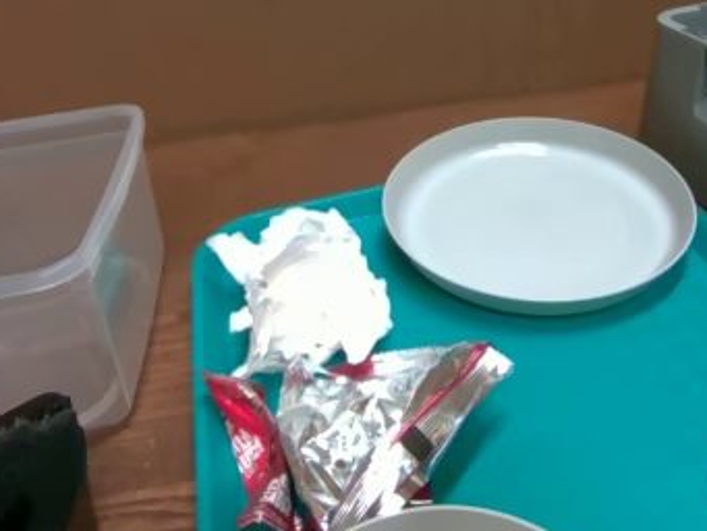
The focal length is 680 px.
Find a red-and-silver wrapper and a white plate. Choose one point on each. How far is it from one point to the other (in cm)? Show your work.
Red-and-silver wrapper: at (372, 417), depth ≈ 27.4 cm
White plate: at (538, 210), depth ≈ 44.8 cm
Offset across the image ≈ 12.9 cm
Depth offset = 44.8 − 27.4 = 17.4 cm
Distance = √(offset across the image² + depth offset²) = √(12.9² + 17.4²) = 21.7 cm
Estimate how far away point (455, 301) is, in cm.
38.1
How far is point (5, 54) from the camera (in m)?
0.564
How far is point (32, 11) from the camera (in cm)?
55.1
